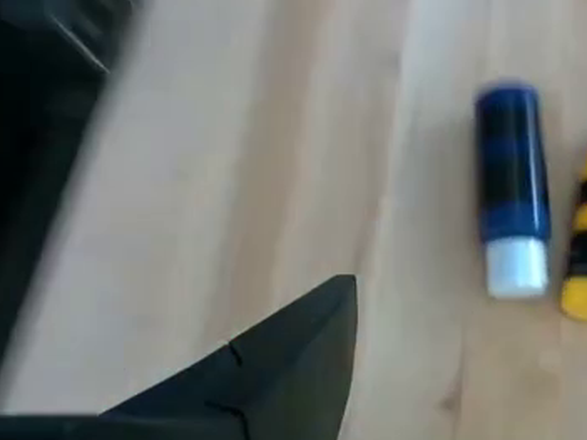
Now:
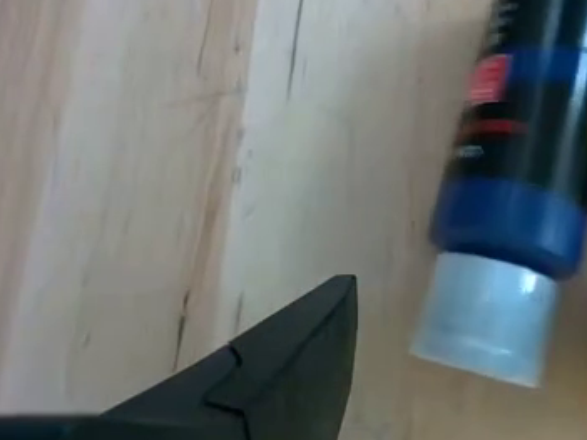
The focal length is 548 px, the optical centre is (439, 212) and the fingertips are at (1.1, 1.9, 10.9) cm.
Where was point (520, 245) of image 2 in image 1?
[520, 229]
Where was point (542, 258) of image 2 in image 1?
[530, 234]
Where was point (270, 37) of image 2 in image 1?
[400, 132]
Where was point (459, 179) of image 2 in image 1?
[489, 203]
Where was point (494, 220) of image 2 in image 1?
[507, 219]
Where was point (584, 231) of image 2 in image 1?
[550, 221]
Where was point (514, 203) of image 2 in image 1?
[516, 211]
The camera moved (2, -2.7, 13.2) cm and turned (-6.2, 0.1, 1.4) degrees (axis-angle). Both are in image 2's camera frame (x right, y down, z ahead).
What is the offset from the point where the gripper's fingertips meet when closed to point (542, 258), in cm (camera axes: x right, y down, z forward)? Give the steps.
Same point in image 1: (530, 234)
Lens distortion: small
Without the rotation = (530, 234) rotated by (6.2, -0.1, -1.4) degrees = (529, 172)
Disparity in y = 172 - 258 = -86 px
Pixels from centre = 172 - 212 = -40 px
Depth = (focal length × move down - pixels from centre × move ahead) / disparity = (548 × (-2.7) - (-40) × 13.2) / (-86) = (-1479.6 - (-528)) / (-86) = -951.6 / (-86) = 11.1 cm
Right of the camera = (x - centre x) × depth / focal length = (542 - 439) × 11.1 / 548 = 2.1 cm
Down from the camera = (y - centre y) × depth / focal length = (258 - 212) × 11.1 / 548 = 0.9 cm
Offset = (right, down, depth) - fingertips = (2.1, 0.9, 11.1) - (1.1, 1.9, 10.9) = (1.0, -1.0, 0.2) cm
Would the fingertips close on that exact spot? yes
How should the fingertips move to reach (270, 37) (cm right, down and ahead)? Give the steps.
Same point in image 1: (400, 132)
Lens distortion: small
Without the rotation = (400, 132) rotated by (6.2, -0.1, -1.4) degrees = (395, 71)
Disparity in x = 395 - 270 = 125 px
Pixels from centre = 395 - 439 = -44 px
Depth = (focal length × move right - pixels from centre × move ahead) / disparity = (548 × 2 - (-44) × 13.2) / 125 = (1096 - (-580.8)) / 125 = 1676.8 / 125 = 13.4 cm
Right of the camera = (x - centre x) × depth / focal length = (270 - 439) × 13.4 / 548 = -4.1 cm
Down from the camera = (y - centre y) × depth / focal length = (37 - 212) × 13.4 / 548 = -4.3 cm
Offset = (right, down, depth) - fingertips = (-4.1, -4.3, 13.4) - (1.1, 1.9, 10.9) = (-5.2, -6.2, 2.5) cm
Would the fingertips close on that exact spot? no
